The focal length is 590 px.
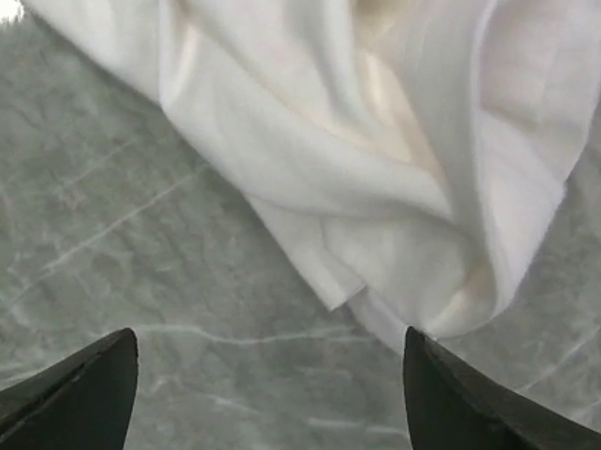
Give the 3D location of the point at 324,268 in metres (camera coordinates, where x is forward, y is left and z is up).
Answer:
(0.218, -0.009, -0.017)

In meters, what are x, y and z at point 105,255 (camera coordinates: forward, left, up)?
(0.232, 0.078, -0.012)

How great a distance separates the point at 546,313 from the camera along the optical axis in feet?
0.86

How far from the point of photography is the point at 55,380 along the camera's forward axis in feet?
0.34

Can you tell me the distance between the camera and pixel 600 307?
0.27m

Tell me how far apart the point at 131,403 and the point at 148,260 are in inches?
3.96

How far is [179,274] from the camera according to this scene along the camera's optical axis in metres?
0.24

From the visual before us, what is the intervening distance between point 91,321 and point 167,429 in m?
0.06

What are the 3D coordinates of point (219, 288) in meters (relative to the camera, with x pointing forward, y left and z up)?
(0.241, 0.033, -0.026)

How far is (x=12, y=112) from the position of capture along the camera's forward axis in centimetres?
21.5

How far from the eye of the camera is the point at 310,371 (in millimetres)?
257

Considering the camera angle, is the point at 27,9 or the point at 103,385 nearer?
the point at 103,385

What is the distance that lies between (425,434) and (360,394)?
0.15 metres

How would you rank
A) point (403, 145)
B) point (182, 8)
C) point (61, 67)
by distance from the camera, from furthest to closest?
point (61, 67) → point (182, 8) → point (403, 145)

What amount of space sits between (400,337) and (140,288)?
109mm

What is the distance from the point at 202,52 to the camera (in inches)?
7.33

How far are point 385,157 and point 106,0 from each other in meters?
0.12

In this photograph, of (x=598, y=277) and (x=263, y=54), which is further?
(x=598, y=277)

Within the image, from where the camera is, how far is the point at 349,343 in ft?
0.84

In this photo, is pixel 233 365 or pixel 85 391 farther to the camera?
pixel 233 365

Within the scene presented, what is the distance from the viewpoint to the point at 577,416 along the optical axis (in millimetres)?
280

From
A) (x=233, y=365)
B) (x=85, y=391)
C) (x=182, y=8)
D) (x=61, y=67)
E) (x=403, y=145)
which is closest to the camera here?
(x=85, y=391)

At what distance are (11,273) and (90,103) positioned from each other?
75 millimetres
